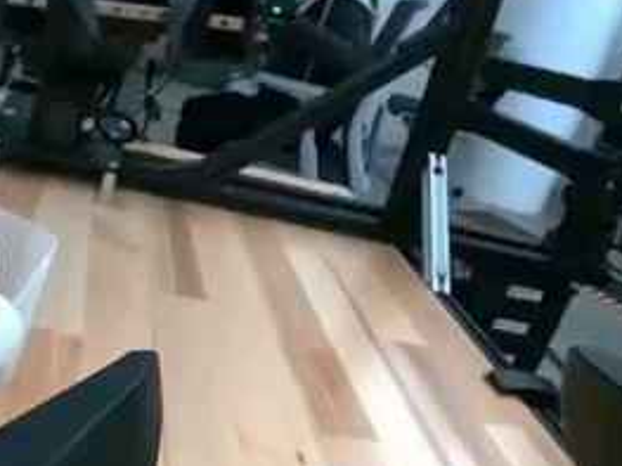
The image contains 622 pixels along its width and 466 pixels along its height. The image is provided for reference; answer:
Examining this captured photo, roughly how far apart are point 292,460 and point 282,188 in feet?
1.527

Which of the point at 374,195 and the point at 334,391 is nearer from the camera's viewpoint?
the point at 334,391

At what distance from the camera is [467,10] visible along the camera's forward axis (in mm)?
764

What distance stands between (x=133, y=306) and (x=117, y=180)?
253 mm

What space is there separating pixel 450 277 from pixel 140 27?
15.30 inches

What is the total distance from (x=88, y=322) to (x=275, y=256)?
24.0 centimetres

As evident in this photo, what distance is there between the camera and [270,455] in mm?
411

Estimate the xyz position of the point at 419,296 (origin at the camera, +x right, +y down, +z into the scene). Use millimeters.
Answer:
(99, 59, 705)

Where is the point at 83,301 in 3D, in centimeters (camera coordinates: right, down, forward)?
(-15.1, 4.6, 50.5)

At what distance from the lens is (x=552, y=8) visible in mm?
3482

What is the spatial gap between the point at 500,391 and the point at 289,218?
12.38 inches

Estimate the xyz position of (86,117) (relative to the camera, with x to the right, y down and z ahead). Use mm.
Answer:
(-215, -111, 733)

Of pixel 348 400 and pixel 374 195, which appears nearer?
pixel 348 400

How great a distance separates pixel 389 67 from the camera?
2.508ft

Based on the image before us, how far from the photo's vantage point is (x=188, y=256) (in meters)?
0.632

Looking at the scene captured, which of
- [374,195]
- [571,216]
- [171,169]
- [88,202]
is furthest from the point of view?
[374,195]

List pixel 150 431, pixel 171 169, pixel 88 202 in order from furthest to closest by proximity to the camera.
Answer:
pixel 171 169
pixel 88 202
pixel 150 431

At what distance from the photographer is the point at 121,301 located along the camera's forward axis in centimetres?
52.1

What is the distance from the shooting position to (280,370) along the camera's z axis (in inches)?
19.77

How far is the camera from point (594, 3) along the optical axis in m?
3.471

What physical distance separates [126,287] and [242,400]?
0.146 metres

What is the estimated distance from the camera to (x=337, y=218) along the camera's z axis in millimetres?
818

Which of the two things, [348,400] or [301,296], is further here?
[301,296]
